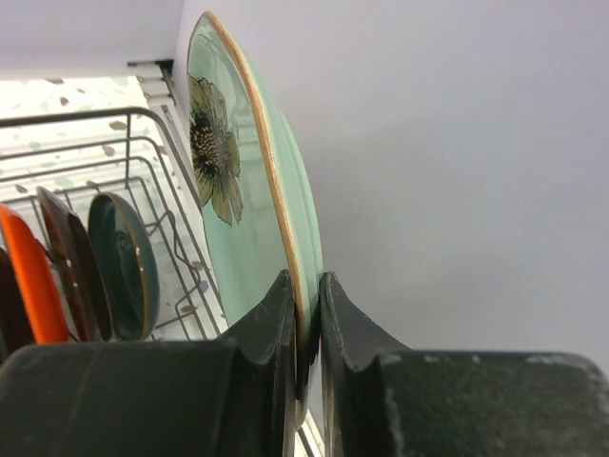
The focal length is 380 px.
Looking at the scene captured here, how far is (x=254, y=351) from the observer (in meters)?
0.072

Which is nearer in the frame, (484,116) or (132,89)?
(484,116)

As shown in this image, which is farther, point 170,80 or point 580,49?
point 170,80

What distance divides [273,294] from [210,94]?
142 mm

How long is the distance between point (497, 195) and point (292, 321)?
16.7cm

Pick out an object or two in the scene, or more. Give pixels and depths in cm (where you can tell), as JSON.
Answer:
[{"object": "rack", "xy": [143, 152], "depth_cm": 46.3}, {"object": "pale green flowered plate", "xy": [228, 190]}]

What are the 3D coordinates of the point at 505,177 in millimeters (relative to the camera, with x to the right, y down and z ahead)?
(107, -31, 205)

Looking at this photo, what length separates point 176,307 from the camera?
1.333 feet

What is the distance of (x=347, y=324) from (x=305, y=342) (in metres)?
0.025

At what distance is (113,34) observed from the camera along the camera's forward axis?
0.473 meters

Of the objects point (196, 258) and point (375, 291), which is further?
point (196, 258)

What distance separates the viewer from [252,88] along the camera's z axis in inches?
4.60

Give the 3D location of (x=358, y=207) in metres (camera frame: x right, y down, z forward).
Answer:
(0.038, -0.022, 0.309)

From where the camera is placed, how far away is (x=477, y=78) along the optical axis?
0.204 metres

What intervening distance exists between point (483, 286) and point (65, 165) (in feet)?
1.451

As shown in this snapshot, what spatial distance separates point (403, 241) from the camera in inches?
10.91

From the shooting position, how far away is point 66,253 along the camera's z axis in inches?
9.66

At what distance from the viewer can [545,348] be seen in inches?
8.27
